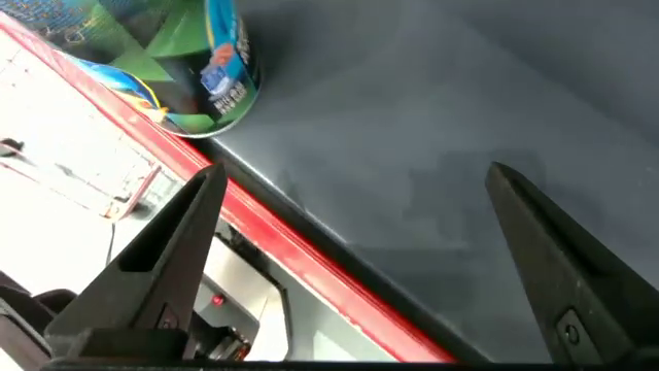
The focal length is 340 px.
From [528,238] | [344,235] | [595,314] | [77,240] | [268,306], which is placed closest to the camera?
[595,314]

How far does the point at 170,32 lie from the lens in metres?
0.115

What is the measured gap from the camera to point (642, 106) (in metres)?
0.176

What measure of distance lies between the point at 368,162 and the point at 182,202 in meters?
0.097

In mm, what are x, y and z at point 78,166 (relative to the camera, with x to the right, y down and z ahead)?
(-799, -64, 1071)

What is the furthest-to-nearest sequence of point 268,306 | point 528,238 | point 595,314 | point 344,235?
point 268,306 → point 344,235 → point 528,238 → point 595,314

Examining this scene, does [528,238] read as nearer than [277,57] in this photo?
Yes

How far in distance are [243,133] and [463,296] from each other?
0.437 feet

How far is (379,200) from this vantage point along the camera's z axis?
16.6 centimetres

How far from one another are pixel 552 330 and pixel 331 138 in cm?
12.1

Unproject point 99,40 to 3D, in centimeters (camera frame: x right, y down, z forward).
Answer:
(-7.2, -4.6, 10.5)

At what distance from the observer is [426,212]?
0.165m

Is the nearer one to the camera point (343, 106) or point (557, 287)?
point (557, 287)

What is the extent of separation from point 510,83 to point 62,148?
1309mm

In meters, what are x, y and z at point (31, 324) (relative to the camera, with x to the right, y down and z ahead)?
(-0.280, 0.129, 0.317)

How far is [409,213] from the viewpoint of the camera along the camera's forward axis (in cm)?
16.5

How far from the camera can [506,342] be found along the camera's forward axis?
0.152 m

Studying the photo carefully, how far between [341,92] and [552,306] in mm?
134

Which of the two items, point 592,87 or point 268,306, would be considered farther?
point 268,306

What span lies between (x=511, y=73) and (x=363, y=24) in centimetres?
8.4

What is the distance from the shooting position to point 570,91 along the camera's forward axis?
0.586 ft

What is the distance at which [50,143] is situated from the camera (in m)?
1.079

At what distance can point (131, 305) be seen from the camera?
67 millimetres
